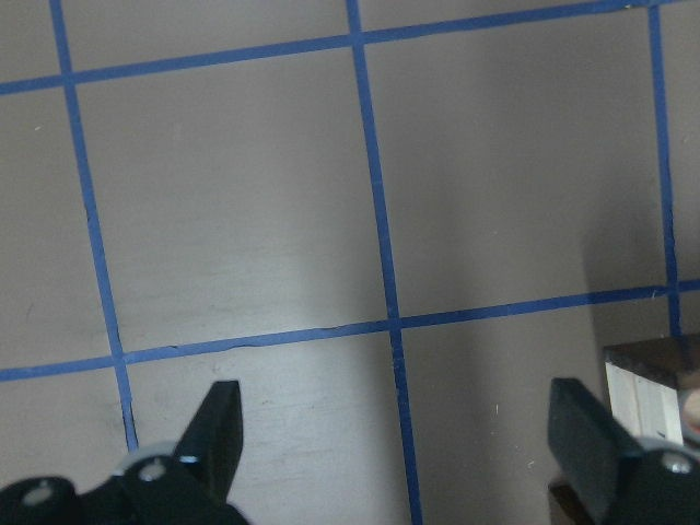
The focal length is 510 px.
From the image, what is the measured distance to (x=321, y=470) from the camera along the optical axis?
0.432m

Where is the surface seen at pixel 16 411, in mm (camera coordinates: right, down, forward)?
(-288, 128, 429)

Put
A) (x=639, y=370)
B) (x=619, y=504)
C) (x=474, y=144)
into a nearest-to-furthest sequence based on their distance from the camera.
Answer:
(x=619, y=504)
(x=639, y=370)
(x=474, y=144)

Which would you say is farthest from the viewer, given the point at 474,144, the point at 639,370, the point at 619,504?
the point at 474,144

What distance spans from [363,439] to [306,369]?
77mm

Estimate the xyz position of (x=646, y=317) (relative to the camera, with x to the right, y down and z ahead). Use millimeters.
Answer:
(248, 48, 429)

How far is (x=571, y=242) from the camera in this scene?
42.8cm

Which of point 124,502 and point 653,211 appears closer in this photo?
point 124,502

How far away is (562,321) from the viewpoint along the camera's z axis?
429 millimetres

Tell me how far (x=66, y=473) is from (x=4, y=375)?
9.8 centimetres

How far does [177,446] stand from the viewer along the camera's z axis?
4.06 inches

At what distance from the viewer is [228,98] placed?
428 millimetres

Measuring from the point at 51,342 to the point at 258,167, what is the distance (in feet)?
0.758

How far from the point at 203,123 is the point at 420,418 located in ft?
1.019

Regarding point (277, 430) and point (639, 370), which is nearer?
point (639, 370)

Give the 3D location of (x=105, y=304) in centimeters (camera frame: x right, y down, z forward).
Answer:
(-21.1, 3.7, 42.8)

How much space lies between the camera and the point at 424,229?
42.6 centimetres

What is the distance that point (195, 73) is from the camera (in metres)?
0.428

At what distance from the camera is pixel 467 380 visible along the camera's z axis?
0.430 m

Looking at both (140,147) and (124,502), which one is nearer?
(124,502)

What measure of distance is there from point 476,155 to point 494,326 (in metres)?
0.145

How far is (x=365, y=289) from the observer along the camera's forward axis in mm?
425

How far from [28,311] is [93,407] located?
98 mm
